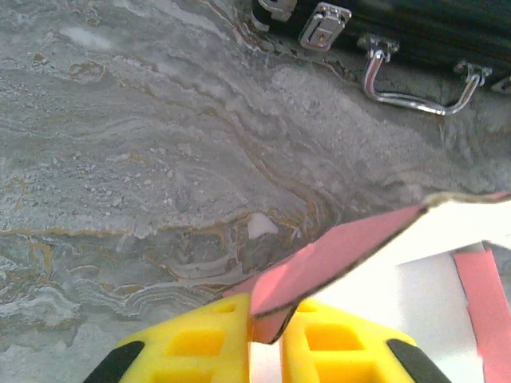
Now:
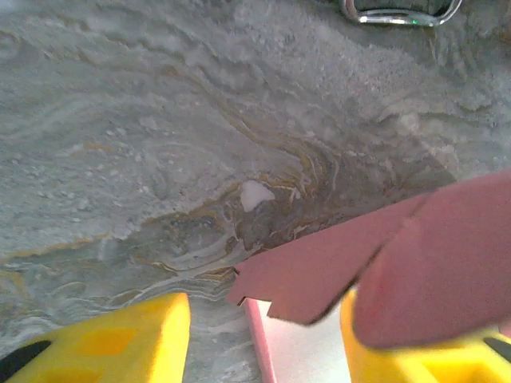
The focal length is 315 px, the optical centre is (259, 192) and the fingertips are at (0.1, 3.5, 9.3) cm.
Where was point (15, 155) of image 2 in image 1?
[76, 152]
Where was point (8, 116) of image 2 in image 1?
[80, 123]
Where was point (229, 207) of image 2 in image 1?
[236, 231]
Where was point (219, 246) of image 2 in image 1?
[220, 264]
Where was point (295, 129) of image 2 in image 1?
[306, 177]
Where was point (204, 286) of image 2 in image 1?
[199, 297]
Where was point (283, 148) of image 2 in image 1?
[293, 191]
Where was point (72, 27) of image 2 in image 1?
[145, 67]
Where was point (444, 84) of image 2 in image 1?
[449, 165]
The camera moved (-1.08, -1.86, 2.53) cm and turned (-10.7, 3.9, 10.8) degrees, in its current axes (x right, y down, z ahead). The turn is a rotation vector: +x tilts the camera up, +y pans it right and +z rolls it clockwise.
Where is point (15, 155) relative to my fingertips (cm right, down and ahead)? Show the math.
Same point in image 1: (76, 152)
Lens distortion: small
Without the rotation = (76, 152) rotated by (10.7, -3.9, -10.8) degrees = (29, 128)
Disparity in y = 128 - 155 = -27 px
Pixels from centre = 128 - 192 = -64 px
Depth = (focal length × move down - pixels from centre × move ahead) / disparity = (315 × (-1.86) - (-64) × 2.53) / (-27) = (-585.9 - (-161.92)) / (-27) = -423.98 / (-27) = 15.7 cm
Right of the camera ≈ -12.4 cm
Down from the camera ≈ -1.9 cm
Offset = (right, down, depth) - fingertips = (-12.4, -1.9, 15.7) - (0.1, 3.5, 9.3) = (-12.5, -5.4, 6.4) cm
Between the fingers? no
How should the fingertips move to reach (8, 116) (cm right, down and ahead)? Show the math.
Same point in image 1: (80, 123)
Lens distortion: small
Without the rotation = (80, 123) rotated by (10.7, -3.9, -10.8) degrees = (23, 95)
Disparity in y = 95 - 116 = -21 px
Pixels from centre = 95 - 192 = -97 px
Depth = (focal length × move down - pixels from centre × move ahead) / disparity = (315 × (-1.86) - (-97) × 2.53) / (-21) = (-585.9 - (-245.41)) / (-21) = -340.49 / (-21) = 16.2 cm
Right of the camera ≈ -13.1 cm
Down from the camera ≈ -4.0 cm
Offset = (right, down, depth) - fingertips = (-13.1, -4.0, 16.2) - (0.1, 3.5, 9.3) = (-13.2, -7.5, 6.9) cm
Between the fingers? no
